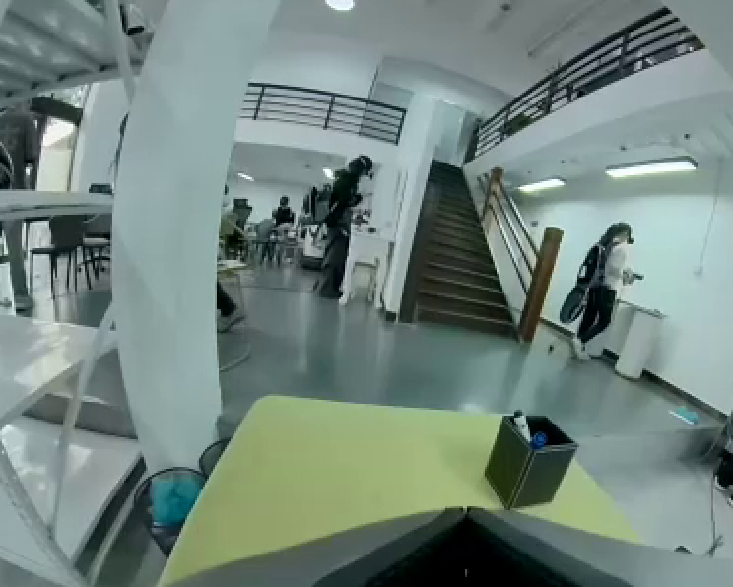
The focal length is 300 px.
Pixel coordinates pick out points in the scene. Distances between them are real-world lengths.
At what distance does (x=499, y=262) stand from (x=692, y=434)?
121.74 inches

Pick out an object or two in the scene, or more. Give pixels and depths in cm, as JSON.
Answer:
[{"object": "black pen holder", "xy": [529, 459], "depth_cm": 29.3}]

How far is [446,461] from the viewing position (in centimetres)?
40.6

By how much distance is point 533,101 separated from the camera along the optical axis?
12.985ft

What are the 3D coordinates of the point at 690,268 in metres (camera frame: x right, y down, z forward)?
(3.027, -0.453, 1.846)

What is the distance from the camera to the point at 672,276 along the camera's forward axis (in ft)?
6.682

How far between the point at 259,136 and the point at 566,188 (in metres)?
5.462

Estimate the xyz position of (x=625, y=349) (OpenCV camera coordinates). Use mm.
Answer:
(2502, 449, 2169)

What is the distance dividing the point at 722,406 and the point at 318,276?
4.905m

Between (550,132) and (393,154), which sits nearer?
(550,132)

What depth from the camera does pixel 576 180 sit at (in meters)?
3.730

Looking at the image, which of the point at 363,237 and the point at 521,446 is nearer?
the point at 521,446

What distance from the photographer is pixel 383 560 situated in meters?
0.057

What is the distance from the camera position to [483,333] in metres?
2.751

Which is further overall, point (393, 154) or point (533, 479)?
point (393, 154)

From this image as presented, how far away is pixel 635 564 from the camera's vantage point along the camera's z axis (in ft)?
0.102

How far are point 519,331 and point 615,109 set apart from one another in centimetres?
237.0

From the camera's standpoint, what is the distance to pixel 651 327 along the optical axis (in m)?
1.991
